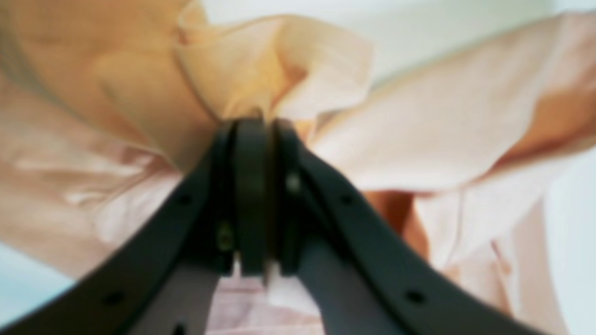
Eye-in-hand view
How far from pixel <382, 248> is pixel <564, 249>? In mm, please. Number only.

166

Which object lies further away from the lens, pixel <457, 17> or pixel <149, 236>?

pixel <457, 17>

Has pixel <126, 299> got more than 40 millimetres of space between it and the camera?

yes

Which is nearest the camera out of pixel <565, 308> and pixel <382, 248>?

pixel <382, 248>

